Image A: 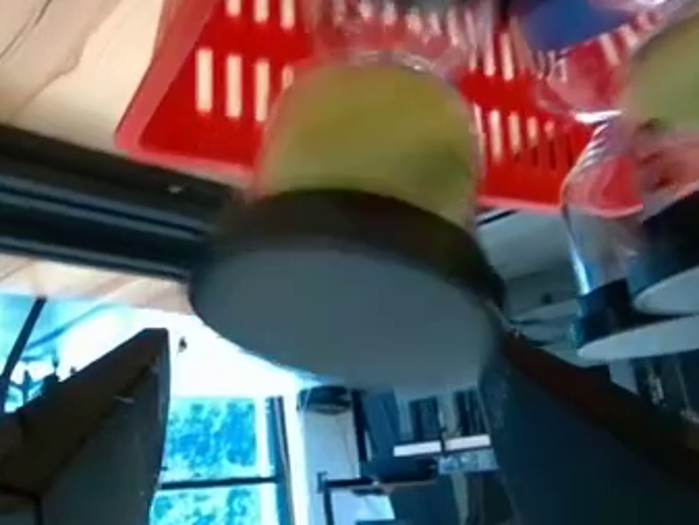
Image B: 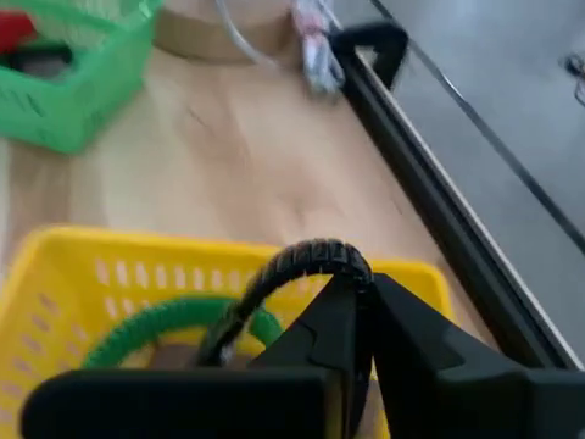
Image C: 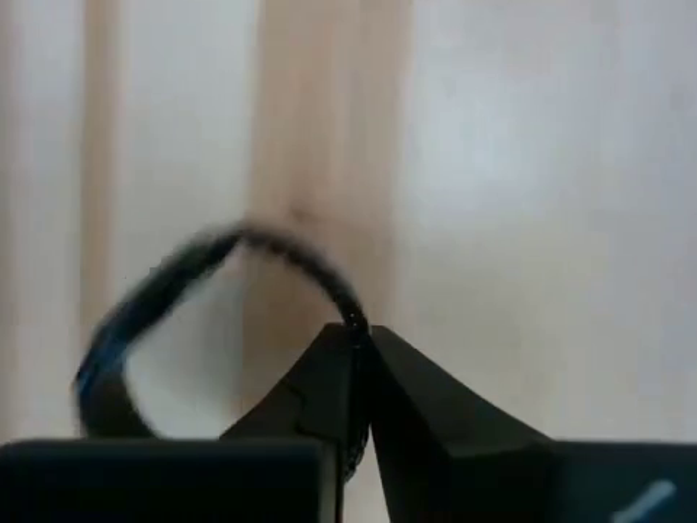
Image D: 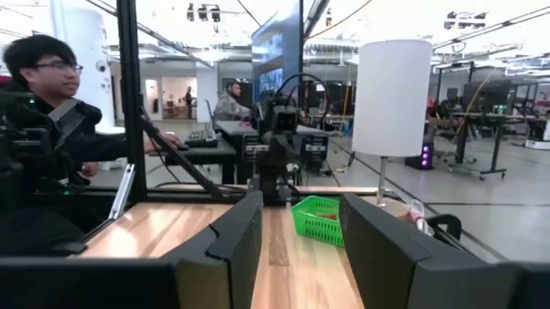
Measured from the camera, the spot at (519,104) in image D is 4925 mm away.
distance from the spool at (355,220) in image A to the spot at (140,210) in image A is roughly 196 mm
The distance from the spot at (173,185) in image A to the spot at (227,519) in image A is 4932 mm.
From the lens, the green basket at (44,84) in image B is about 193 mm away.
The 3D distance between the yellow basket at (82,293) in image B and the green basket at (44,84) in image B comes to 103 mm.
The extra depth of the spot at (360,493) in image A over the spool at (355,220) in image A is 4008 mm.
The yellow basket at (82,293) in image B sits 157 mm from the camera.
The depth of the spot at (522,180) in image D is 4190 mm.
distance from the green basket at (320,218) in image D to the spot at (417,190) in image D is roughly 3624 mm
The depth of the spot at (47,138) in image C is 113 mm.
